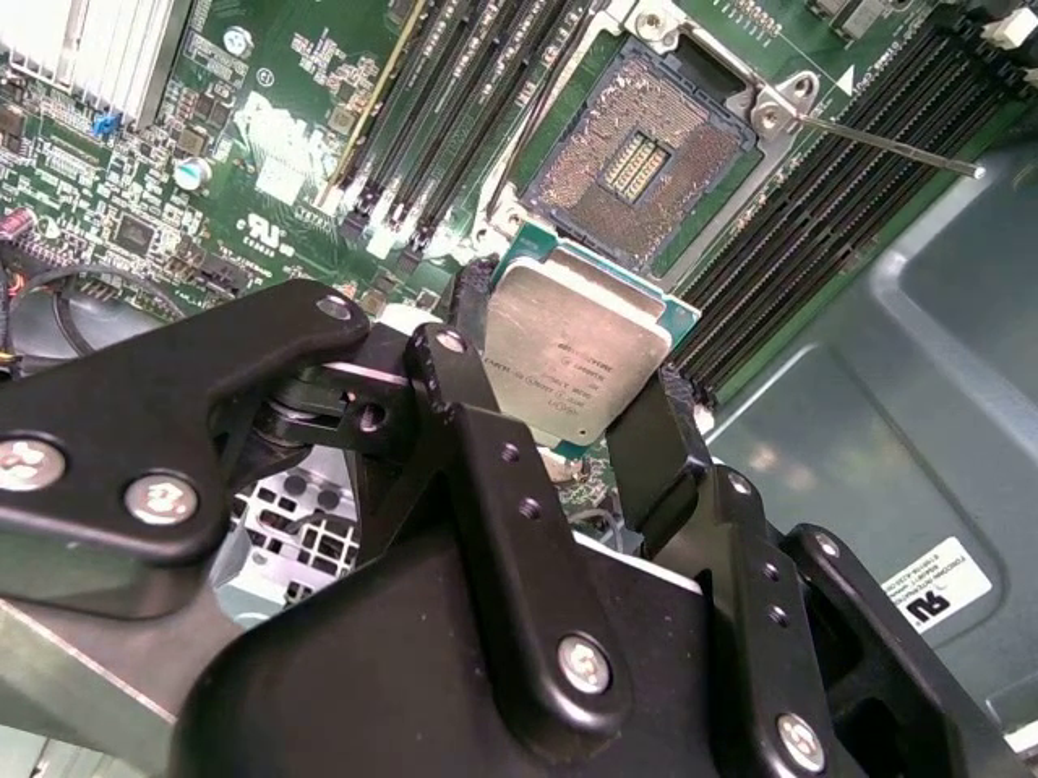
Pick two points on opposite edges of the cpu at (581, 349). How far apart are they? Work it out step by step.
Actual size: about 4.3 cm
Edge pixels: (490, 294), (643, 386)
Apparent size = sqrt((643 - 490)^2 + (386 - 294)^2) = 179 px
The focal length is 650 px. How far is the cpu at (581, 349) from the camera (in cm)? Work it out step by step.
Depth = focal length * actual size / apparent size = 650 * 4.3 / 179 = 15.6 cm
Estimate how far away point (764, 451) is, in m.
0.23
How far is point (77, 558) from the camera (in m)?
0.06
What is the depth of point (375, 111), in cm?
19.8
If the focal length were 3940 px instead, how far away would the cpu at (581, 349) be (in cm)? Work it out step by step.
Depth = focal length * actual size / apparent size = 3940 * 4.3 / 179 = 94.6 cm
